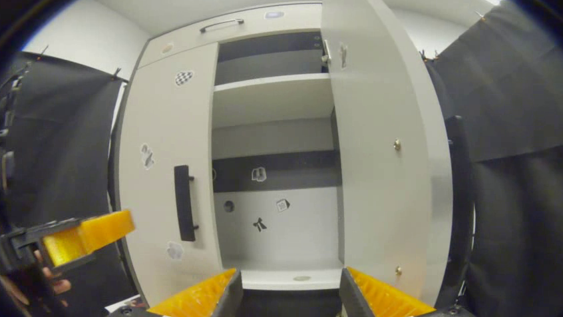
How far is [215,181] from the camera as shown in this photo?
65.3cm

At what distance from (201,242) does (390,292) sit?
346mm

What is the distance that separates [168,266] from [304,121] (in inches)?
22.05

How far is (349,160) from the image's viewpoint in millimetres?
289

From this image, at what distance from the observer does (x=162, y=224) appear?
0.359 metres

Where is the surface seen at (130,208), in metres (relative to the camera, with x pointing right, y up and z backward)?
(-0.338, -0.110, -0.375)

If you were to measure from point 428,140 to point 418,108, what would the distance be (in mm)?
21

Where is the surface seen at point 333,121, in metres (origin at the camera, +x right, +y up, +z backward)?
(0.142, 0.119, -0.570)

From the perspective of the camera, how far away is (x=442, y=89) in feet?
2.715

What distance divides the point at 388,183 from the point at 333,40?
28.3cm

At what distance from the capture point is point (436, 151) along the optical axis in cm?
8.6

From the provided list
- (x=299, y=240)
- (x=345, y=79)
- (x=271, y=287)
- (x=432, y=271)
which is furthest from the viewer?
(x=299, y=240)

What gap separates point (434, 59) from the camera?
0.862m

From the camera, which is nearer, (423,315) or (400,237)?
(423,315)

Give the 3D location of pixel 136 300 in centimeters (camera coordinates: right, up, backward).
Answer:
(-54.5, -54.3, -46.2)

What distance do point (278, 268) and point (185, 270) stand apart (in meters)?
0.249

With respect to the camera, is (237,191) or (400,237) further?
(237,191)

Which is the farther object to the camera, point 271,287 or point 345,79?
point 271,287

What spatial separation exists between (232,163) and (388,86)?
0.572 meters

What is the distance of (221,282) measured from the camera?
0.374 ft

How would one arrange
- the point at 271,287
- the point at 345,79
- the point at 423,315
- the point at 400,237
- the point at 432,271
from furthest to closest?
the point at 271,287
the point at 345,79
the point at 400,237
the point at 432,271
the point at 423,315

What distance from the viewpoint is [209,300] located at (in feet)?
0.290

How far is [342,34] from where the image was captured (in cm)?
22.8
